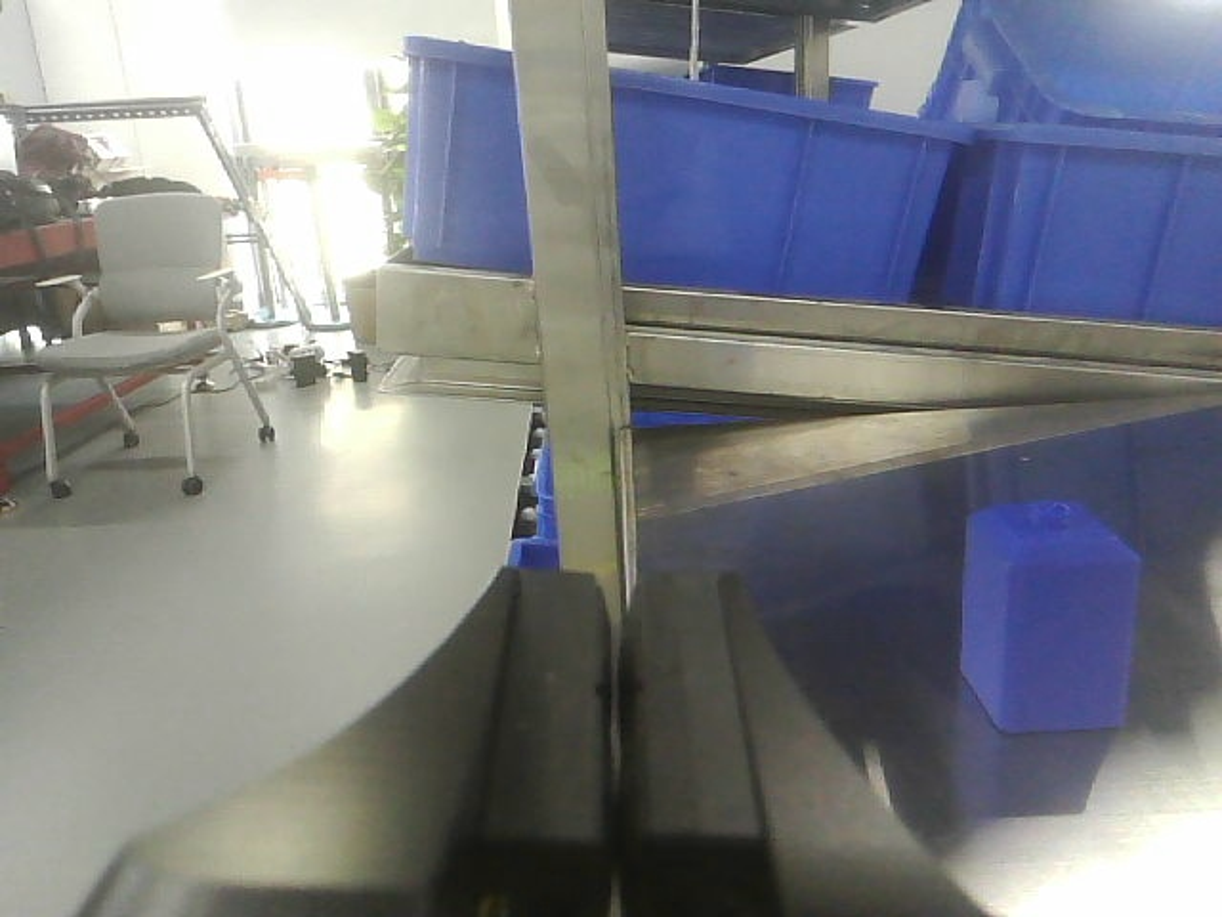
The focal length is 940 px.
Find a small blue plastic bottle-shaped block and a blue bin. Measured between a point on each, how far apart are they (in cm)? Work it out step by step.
Small blue plastic bottle-shaped block: at (1051, 574), depth ≈ 32.0 cm
Blue bin: at (1079, 220), depth ≈ 75.3 cm
Offset across the image ≈ 31.2 cm
Depth offset = 75.3 − 32.0 = 43.3 cm
Straight-line distance = √(offset across the image² + depth offset²) = √(31.2² + 43.3²) = 53.4 cm
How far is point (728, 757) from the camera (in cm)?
7.8
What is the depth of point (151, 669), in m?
1.785
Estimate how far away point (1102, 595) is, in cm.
32.1
